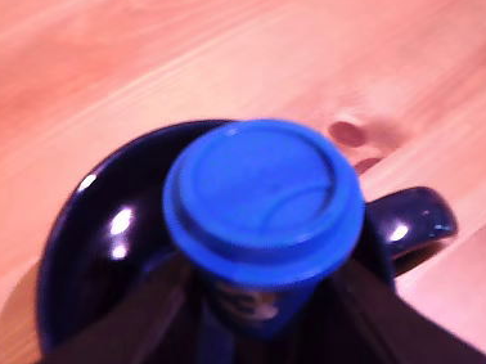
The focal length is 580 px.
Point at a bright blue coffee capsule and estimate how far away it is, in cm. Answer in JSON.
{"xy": [261, 203], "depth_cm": 9.2}
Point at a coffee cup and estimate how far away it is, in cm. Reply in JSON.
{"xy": [95, 245], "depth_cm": 14.9}
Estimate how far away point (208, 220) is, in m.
0.089
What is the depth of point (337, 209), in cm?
9.1
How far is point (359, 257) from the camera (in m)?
0.137
